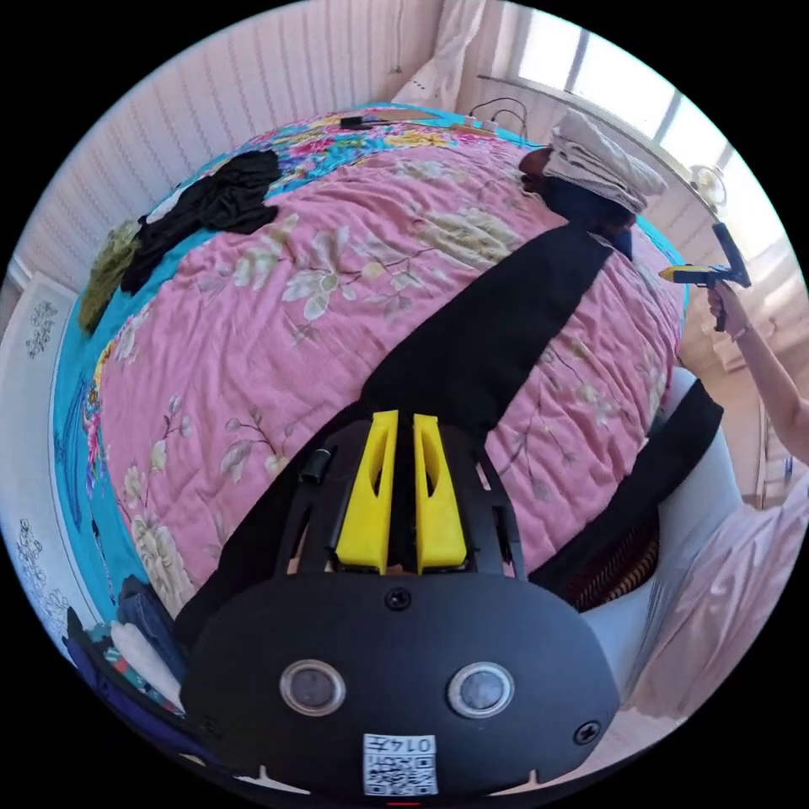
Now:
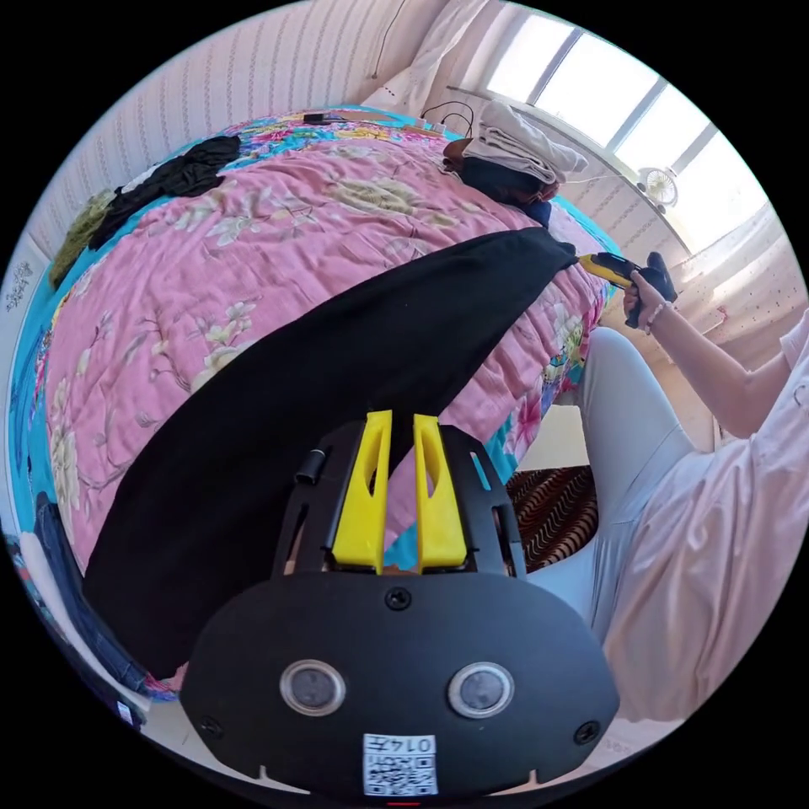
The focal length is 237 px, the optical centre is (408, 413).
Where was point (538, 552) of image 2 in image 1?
[601, 588]
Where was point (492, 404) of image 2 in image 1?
[599, 498]
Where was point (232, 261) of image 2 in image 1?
[336, 348]
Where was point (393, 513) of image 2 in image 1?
hidden
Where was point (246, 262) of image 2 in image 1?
[356, 351]
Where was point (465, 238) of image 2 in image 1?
hidden
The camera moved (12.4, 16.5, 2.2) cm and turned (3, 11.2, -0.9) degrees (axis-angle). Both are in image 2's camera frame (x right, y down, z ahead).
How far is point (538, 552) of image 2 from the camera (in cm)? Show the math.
In image 1: (601, 588)
Lens distortion: too large to triangulate
Estimated depth ≈ 41.3 cm
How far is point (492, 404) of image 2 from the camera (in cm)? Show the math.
In image 1: (599, 498)
Lens distortion: too large to triangulate
Estimated depth ≈ 30.9 cm
